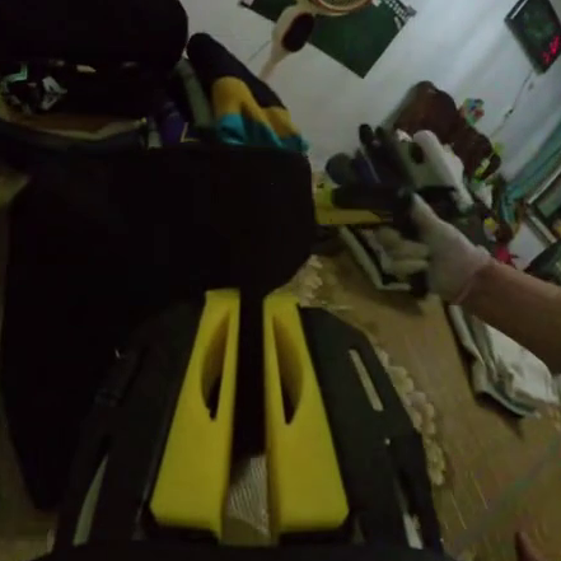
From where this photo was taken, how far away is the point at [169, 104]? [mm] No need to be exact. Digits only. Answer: 736
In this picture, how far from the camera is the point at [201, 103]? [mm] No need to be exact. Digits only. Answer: 690
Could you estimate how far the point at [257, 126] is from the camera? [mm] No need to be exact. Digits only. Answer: 689
